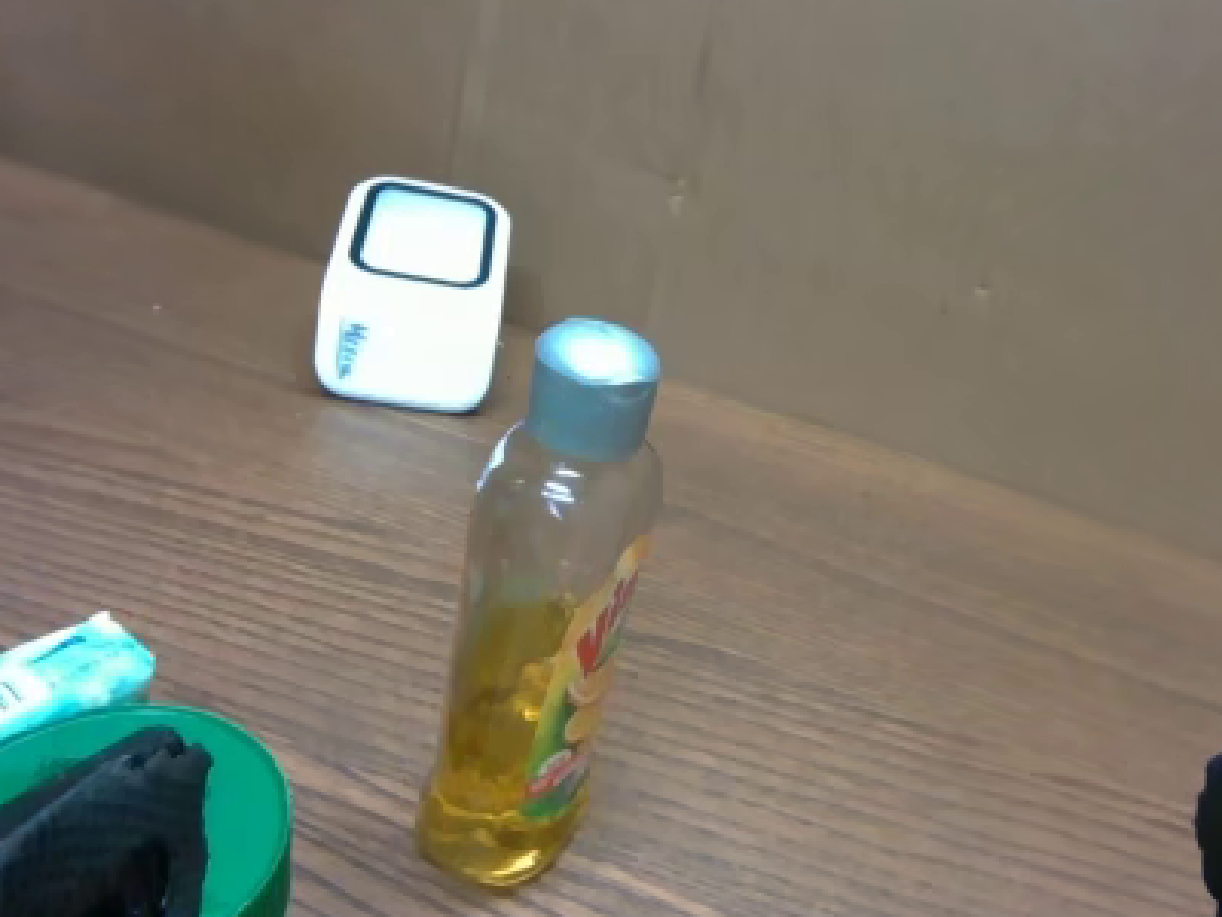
(1) Tell me the distance between the green-lidded jar @ 252,808 and the bottle @ 569,484.
Solution: They're about 9.4 cm apart.
(2) Quick one: depth of the silver cap?
Solution: 23.4 cm from the camera.
(3) Checking: how far is the white barcode scanner from my camera right now?
Solution: 51.2 cm or so.
(4) Can I get the width of the bottle?
Solution: Probably around 4.0 cm.
(5) how wide would u say the white barcode scanner is
Solution: My estimate is 8.6 cm.
(6) How far does the green-lidded jar @ 252,808 lie from the point of view of this shot?
Solution: Looks like 19.4 cm.
